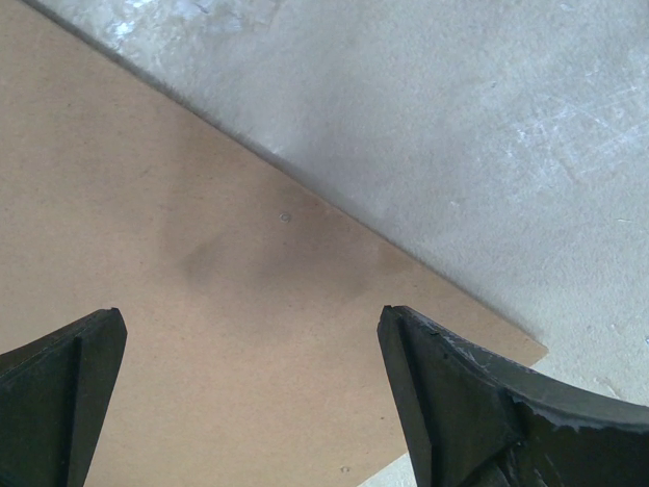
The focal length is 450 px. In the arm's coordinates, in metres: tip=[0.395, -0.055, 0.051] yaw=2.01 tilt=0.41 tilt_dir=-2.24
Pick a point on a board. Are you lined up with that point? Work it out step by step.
Board: pixel (37, 196)
Spot straight below the gripper: (272, 270)
Gap right in the picture ≈ -0.095 m
Gap up in the picture ≈ 0.025 m
Picture right, in the arm's axes = (cos(yaw), sin(yaw)) = (cos(2.01), sin(2.01)) = (-0.425, 0.905)
Picture up, in the arm's axes = (-sin(yaw), cos(yaw)) = (-0.905, -0.425)
Move = gap right × picture right + gap up × picture up = -0.095 × (-0.425, 0.905) + 0.025 × (-0.905, -0.425) = (0.018, -0.097) m
Goal = tip + move = (0.395, -0.055) + (0.018, -0.097) = (0.413, -0.152) m
Length of the move = √(0.018² + (-0.097)²) = 0.099 m
Lined up (within 0.02 m)? 0.099 ≥ 0.02, so no
